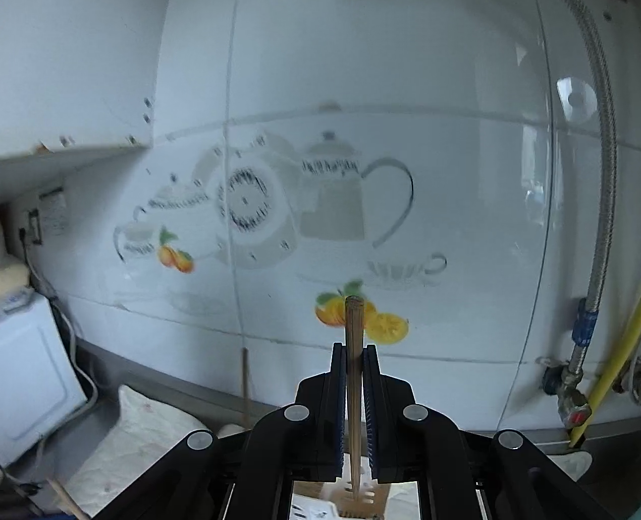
(1) Camera distance of the spot at [168, 111]? Answer in centimeters. Roughly is fine.
Solution: 32 centimeters
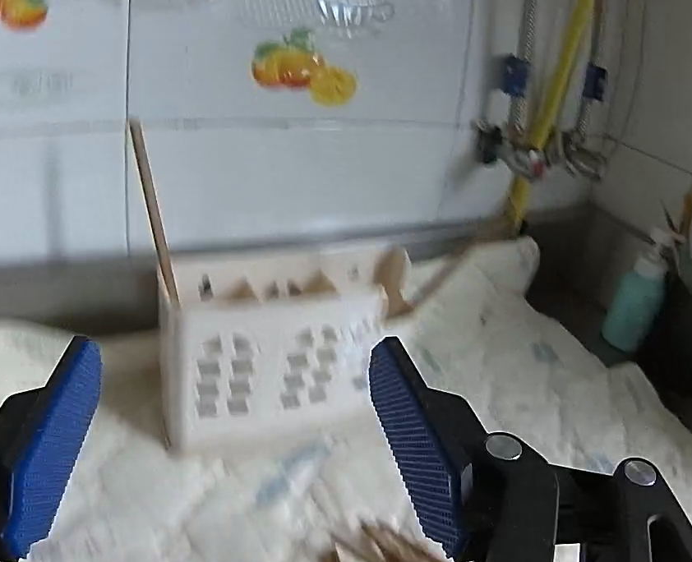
(2) Camera distance of the spot at [36, 243]? Answer in centimeters. Roughly is fine.
Solution: 35 centimeters
